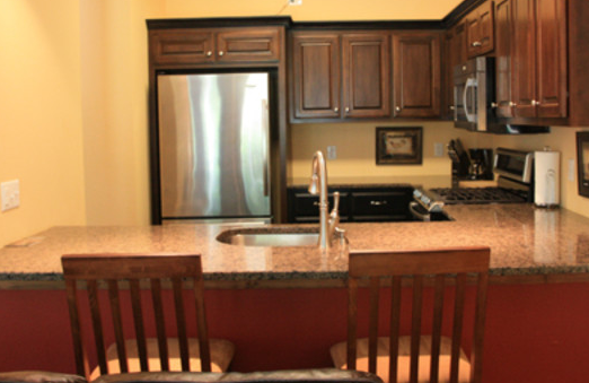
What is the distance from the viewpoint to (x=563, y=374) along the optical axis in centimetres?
231

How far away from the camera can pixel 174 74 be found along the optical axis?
453cm

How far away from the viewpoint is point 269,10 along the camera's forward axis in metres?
4.98

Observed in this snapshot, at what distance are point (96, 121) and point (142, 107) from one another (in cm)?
35

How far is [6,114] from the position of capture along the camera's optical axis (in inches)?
101

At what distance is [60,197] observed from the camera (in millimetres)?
2986

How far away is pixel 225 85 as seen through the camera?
14.2 ft

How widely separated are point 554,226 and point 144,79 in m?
3.03

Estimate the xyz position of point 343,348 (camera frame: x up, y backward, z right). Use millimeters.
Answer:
(-518, -2045, 164)

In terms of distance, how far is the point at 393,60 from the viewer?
468cm

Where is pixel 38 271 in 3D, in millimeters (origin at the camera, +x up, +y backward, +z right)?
(-272, -2145, -870)

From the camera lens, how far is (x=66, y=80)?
3.08 meters

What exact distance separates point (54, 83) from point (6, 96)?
43 cm

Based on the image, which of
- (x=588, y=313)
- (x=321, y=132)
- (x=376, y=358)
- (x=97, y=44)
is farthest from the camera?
(x=321, y=132)

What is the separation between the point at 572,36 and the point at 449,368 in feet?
4.49

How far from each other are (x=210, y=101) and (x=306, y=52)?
2.87ft

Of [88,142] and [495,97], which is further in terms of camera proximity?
[88,142]

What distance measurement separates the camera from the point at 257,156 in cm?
432

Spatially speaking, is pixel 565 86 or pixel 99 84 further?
pixel 99 84

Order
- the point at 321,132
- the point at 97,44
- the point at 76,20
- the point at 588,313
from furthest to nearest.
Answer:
1. the point at 321,132
2. the point at 97,44
3. the point at 76,20
4. the point at 588,313

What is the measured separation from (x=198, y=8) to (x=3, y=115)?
277 centimetres

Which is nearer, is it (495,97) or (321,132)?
(495,97)

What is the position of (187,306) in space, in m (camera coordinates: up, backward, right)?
(-0.43, -2.34, -0.40)
